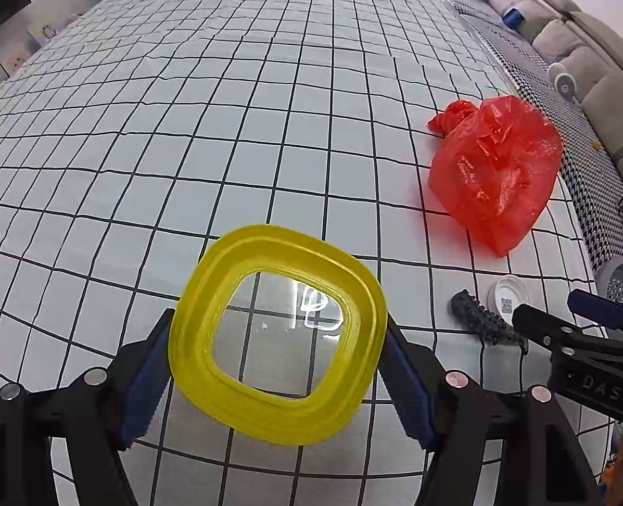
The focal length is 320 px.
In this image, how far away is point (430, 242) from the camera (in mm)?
225

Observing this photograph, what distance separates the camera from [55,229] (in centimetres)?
19.2

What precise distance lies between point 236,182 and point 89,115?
200 mm

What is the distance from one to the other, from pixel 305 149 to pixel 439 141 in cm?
13.4

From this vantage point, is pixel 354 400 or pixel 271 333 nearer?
pixel 354 400

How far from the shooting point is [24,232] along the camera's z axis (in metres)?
0.186

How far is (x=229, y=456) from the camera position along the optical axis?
0.147m

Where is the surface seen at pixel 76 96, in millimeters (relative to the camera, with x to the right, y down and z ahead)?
(-275, -184, 268)

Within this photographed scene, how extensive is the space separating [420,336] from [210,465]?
14.9 centimetres

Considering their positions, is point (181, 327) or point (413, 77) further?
point (413, 77)

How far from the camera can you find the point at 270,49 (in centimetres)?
32.8

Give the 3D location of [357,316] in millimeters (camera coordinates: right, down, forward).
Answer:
(17, 23, 112)

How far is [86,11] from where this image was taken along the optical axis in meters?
1.024

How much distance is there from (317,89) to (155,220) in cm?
20.6

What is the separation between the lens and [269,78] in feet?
0.977

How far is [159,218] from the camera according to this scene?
0.208 m

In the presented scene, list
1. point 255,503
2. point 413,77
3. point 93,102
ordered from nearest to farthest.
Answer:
1. point 255,503
2. point 93,102
3. point 413,77

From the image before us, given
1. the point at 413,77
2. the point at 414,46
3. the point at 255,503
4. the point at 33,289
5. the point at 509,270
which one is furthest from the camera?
the point at 414,46

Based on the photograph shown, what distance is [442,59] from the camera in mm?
375

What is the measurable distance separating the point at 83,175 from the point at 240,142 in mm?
143

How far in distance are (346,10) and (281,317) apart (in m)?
0.506

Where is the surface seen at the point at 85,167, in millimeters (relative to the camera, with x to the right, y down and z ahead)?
(-198, -73, 222)

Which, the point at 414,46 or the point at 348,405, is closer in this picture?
the point at 348,405
